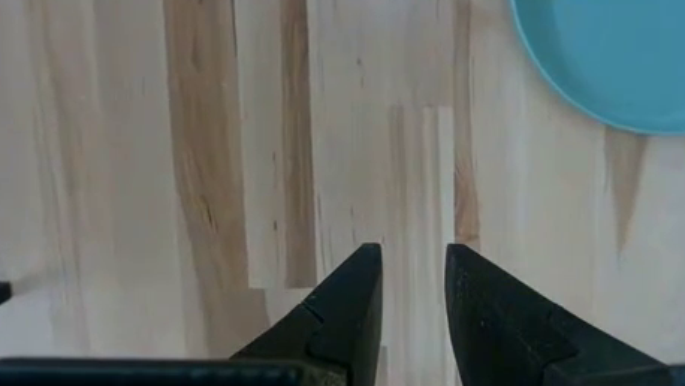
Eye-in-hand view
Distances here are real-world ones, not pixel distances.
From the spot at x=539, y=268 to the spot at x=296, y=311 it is 26.9 cm.
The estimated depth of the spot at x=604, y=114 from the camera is 28.0 cm.
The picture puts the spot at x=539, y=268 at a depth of 30.4 cm.
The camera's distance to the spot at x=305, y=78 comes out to 30.1 cm.
